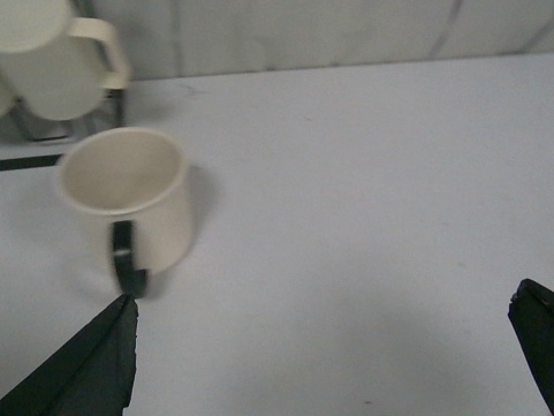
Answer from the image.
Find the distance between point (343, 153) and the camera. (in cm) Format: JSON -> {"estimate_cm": 48.8}
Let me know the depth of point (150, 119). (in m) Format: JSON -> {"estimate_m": 0.511}
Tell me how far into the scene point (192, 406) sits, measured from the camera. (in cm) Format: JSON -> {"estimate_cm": 30.4}
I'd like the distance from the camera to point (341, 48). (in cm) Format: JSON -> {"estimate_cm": 58.7}
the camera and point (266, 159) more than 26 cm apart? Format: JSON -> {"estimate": true}
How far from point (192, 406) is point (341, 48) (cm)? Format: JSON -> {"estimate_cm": 46.1}
